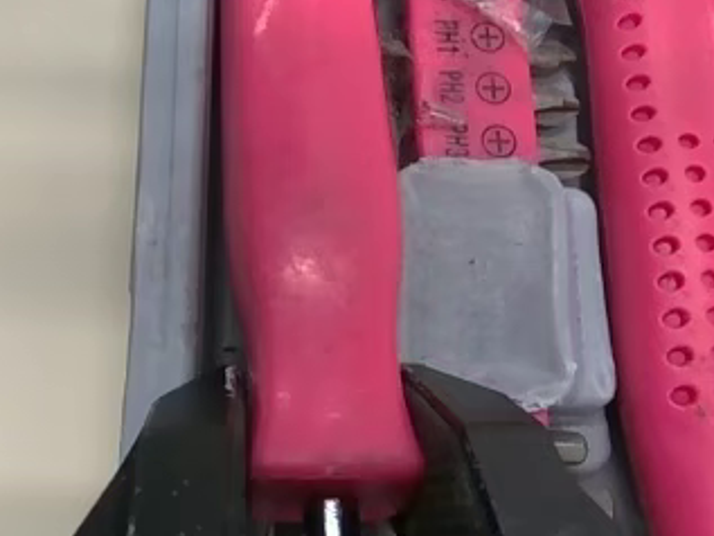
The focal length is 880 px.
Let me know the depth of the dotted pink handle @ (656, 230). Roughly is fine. About 12 cm from the camera.
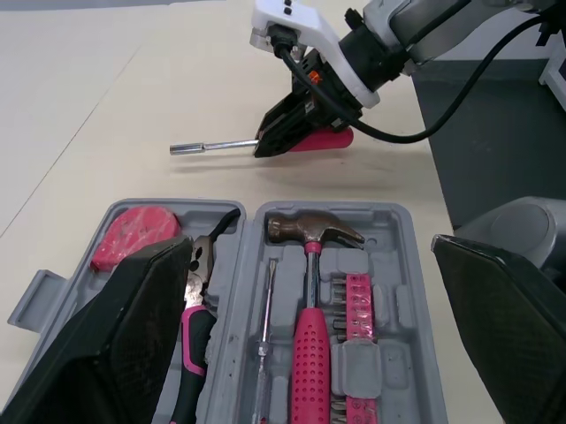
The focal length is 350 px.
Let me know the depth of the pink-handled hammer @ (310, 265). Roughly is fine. About 25 cm from the camera.
